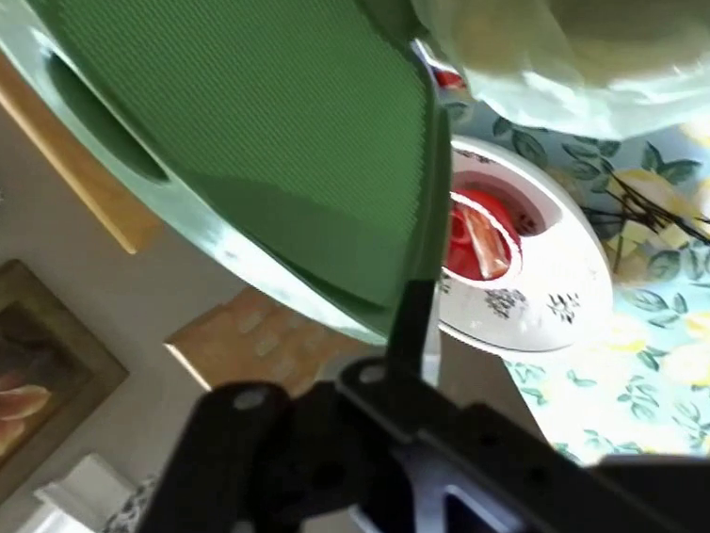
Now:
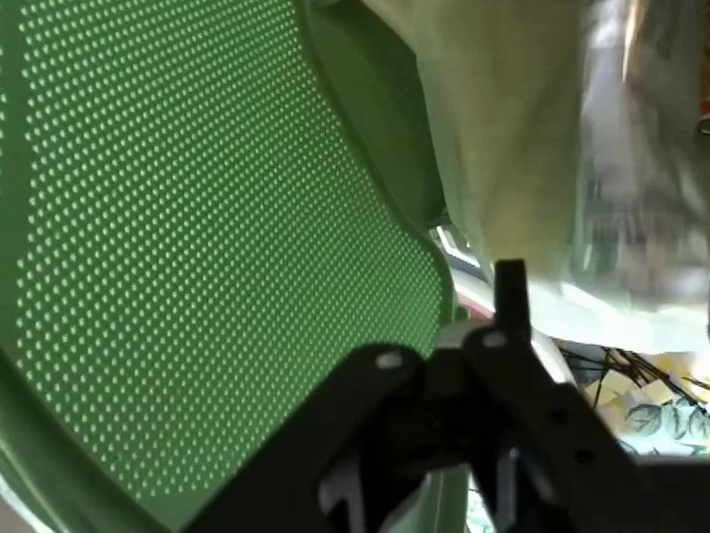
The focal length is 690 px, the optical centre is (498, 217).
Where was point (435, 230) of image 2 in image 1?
[414, 42]
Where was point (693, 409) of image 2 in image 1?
[708, 248]
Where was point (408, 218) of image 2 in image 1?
[388, 30]
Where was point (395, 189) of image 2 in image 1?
[372, 3]
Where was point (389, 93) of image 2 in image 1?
out of view
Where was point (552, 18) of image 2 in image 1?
out of view
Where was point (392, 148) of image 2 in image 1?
out of view
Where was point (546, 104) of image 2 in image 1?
out of view
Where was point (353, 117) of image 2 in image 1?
out of view
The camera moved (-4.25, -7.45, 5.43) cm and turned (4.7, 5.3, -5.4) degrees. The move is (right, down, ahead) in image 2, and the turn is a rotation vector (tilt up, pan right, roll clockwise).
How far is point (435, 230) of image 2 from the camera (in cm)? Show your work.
Same point in image 1: (414, 42)
Lens distortion: small
With the camera's turn undone = (414, 42) rotated by (-4.7, -5.3, 5.4) degrees = (365, 89)
Disparity in y = 89 - 230 = -141 px
Pixels from centre = 89 - 217 = -128 px
Depth = (focal length × move down - pixels from centre × move ahead) / disparity = (690 × (-7.45) - (-128) × 5.43) / (-141) = (-5140.5 - (-695.04)) / (-141) = -4445.46 / (-141) = 31.5 cm
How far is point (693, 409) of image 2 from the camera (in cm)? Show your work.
Same point in image 1: (708, 248)
Lens distortion: small
With the camera's turn undone = (708, 248) rotated by (-4.7, -5.3, 5.4) degrees = (635, 320)
Disparity in y = 320 - 409 = -89 px
Pixels from centre = 320 - 217 = 103 px
Depth = (focal length × move down - pixels from centre × move ahead) / disparity = (690 × (-7.45) - 103 × 5.43) / (-89) = (-5140.5 - 559.29) / (-89) = -5699.79 / (-89) = 64.0 cm
